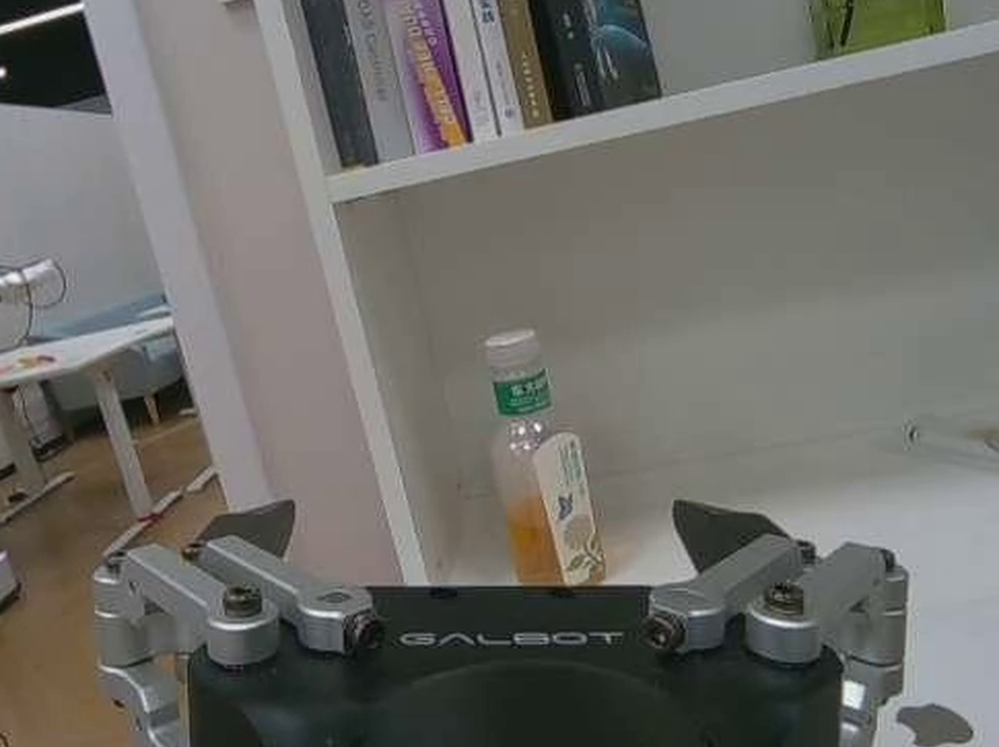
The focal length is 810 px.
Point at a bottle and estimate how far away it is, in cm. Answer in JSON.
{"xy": [553, 546], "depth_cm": 58.5}
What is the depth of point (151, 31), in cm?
77.2
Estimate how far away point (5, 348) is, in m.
4.271
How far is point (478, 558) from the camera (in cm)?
69.3
